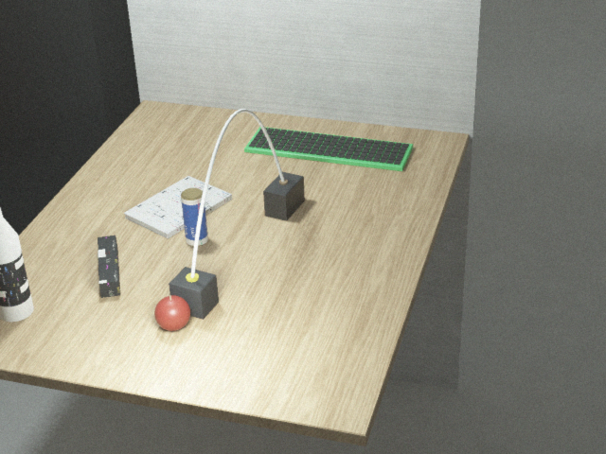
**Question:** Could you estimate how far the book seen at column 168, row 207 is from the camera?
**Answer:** 2.62 meters

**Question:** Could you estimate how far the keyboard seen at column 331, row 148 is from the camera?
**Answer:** 2.84 meters

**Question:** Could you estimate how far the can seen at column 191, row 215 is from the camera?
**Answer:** 2.45 meters

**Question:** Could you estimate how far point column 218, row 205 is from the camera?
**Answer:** 2.64 meters

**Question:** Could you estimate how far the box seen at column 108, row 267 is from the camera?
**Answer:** 2.37 meters

